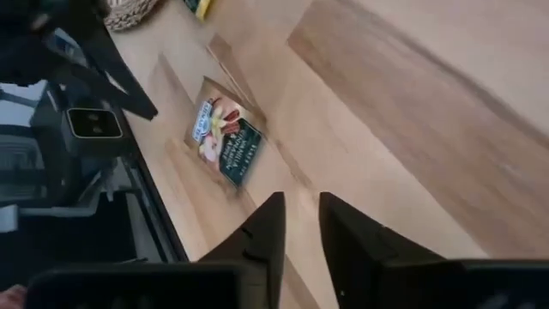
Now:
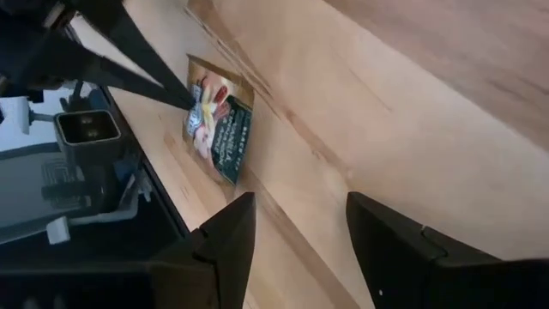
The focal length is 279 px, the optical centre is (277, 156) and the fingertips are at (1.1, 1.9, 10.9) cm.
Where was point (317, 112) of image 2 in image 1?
[300, 145]
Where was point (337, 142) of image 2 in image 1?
[310, 170]
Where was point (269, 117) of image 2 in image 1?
[262, 142]
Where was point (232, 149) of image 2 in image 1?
[240, 159]
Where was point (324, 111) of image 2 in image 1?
[304, 146]
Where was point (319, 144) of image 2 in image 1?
[297, 168]
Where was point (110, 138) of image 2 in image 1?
[113, 136]
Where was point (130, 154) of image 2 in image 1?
[128, 152]
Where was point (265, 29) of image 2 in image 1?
[270, 80]
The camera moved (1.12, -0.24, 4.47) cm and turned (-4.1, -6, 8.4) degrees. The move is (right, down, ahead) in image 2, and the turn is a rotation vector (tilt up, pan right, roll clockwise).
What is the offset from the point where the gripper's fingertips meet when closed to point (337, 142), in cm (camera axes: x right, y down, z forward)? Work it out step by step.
In image 1: (310, 170)
Lens distortion: small
With the camera's turn undone = (310, 170) rotated by (4.1, 6, -8.4) degrees = (340, 143)
Shift in x = 340 - 337 = 3 px, too small to triangulate
Estimated depth: about 11.4 cm
Right of the camera = (x - centre x) * depth / focal length = (337 - 277) * 11.4 / 279 = 2.5 cm
Down from the camera = (y - centre y) * depth / focal length = (142 - 156) * 11.4 / 279 = -0.6 cm
From the fingertips = (right, down, depth) - fingertips = (2.5, -0.6, 11.4) - (1.1, 1.9, 10.9) = (1.4, -2.5, 0.5) cm
Between the fingers? no
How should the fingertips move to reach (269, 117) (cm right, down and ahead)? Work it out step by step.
In image 1: (262, 142)
Lens distortion: small
With the camera's turn undone = (262, 142) rotated by (4.1, 6, -8.4) degrees = (288, 122)
Shift in x = 288 - 269 = 19 px
Pixels from centre = 288 - 277 = 11 px
Depth = (focal length * move right - pixels from centre * move ahead) / shift = (279 * 1.12 - 11 * 4.47) / 19 = (312.48 - 49.17) / 19 = 263.31 / 19 = 13.9 cm
Right of the camera = (x - centre x) * depth / focal length = (269 - 277) * 13.9 / 279 = -0.4 cm
Down from the camera = (y - centre y) * depth / focal length = (117 - 156) * 13.9 / 279 = -1.9 cm
From the fingertips = (right, down, depth) - fingertips = (-0.4, -1.9, 13.9) - (1.1, 1.9, 10.9) = (-1.5, -3.8, 3.0) cm
Between the fingers? no
